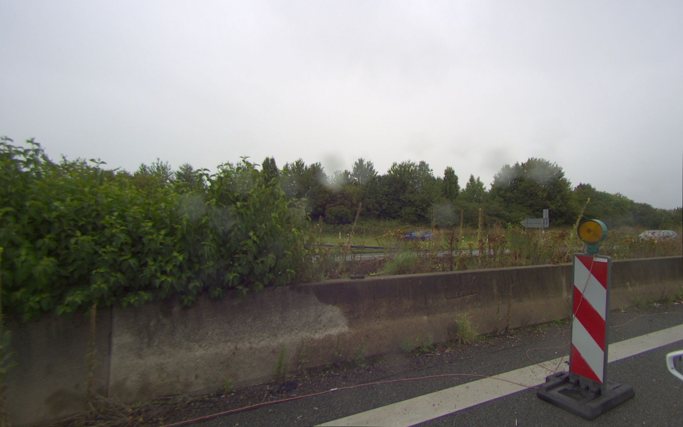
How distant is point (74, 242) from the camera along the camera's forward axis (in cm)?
247

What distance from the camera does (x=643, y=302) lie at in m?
6.24

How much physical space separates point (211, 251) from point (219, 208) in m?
0.42

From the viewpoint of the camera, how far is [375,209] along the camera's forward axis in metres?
56.8

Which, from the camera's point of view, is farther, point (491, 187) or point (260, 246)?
point (491, 187)

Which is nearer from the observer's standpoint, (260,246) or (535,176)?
(260,246)

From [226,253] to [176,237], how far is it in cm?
49

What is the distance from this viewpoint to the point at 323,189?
59.7m

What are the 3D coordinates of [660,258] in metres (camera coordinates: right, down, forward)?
(6.60, 0.85, 7.29)

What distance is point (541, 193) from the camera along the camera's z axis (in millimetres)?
54948

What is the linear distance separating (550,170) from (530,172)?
591cm

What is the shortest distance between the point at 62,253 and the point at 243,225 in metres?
1.32

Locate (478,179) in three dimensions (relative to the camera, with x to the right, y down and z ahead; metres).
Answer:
(24.49, -6.42, 63.73)

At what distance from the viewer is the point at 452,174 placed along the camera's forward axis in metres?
59.4

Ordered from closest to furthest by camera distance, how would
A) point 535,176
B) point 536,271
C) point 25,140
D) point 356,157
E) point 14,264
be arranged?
point 14,264, point 25,140, point 536,271, point 535,176, point 356,157

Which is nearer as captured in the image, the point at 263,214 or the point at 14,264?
the point at 14,264

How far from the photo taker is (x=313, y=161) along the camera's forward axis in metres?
68.8

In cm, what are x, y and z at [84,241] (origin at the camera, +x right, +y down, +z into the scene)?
(-193, 18, 261)

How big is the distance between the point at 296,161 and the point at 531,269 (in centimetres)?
5489

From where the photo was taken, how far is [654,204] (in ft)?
239

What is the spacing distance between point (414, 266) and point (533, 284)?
197cm

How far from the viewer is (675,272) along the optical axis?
7544 millimetres

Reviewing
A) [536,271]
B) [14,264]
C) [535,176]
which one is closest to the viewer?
[14,264]
